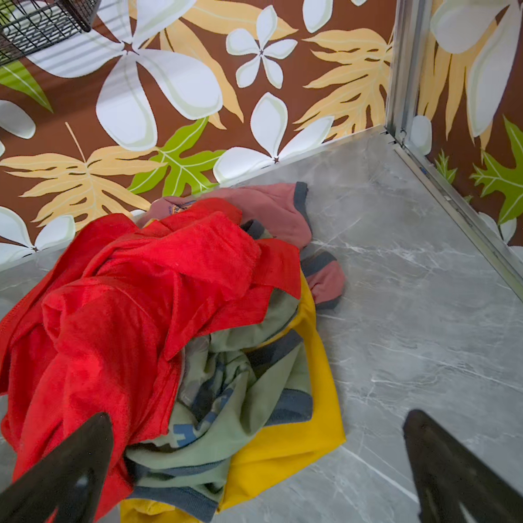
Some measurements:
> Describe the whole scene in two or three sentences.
A pile of red, green, yellow and dusty pink clothes or cloths lies on a grey marbled floor. Behind it is a brown surface decorated with large white flowers and yellow and green leaves, with a metal frame at the right and part of a dark wire basket at the top left. Two dark gripper fingers show at the bottom of the view.
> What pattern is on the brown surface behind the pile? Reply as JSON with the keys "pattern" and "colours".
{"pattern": "large flowers and leaves", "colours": ["white", "yellow", "green", "brown"]}
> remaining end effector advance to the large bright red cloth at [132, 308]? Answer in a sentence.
Along the gripper's pointing direction, the large bright red cloth at [132, 308] lies ahead of the fingertips by 11 cm.
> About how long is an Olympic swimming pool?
50 metres
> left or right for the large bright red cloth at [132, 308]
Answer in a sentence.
To reach the large bright red cloth at [132, 308], the hand has to go left.
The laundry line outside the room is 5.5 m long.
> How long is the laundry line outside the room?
The laundry line is 5.5 m long.
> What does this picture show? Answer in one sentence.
It shows a heap of colourful fabric on a grey floor next to a flower-patterned wall, seen from a gripper's camera.
